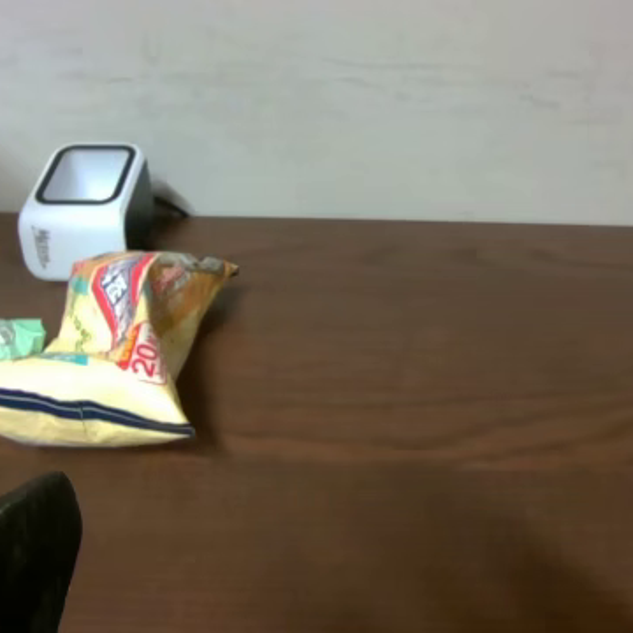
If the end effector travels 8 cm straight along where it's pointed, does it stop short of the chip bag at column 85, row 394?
Yes.
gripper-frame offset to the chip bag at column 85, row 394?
Shift 14.0 cm to the left, 8.6 cm down and 17.2 cm forward.
